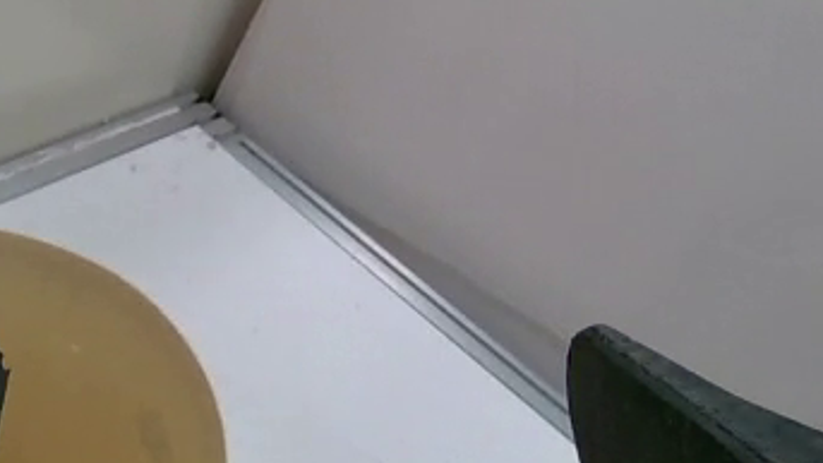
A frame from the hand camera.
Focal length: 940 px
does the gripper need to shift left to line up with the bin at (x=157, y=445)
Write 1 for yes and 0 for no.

1

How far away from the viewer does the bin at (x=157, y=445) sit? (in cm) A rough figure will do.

47 cm

